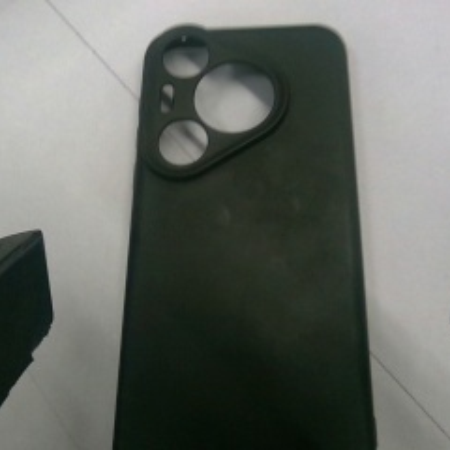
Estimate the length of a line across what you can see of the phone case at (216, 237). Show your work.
Physical span ≈ 7.6 cm
Opposite edges: (130, 237), (359, 237)
Span in the image = 359 − 130 = 229 px
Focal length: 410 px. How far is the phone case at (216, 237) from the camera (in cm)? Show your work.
Depth = focal length × physical span / span in the image = 410 × 7.6 / 229 = 13.6 cm
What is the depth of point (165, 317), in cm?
12.9
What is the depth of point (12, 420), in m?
0.135
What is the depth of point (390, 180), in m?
0.145
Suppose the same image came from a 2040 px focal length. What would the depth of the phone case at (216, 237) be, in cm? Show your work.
Depth = focal length × physical span / span in the image = 2040 × 7.6 / 229 = 67.7 cm
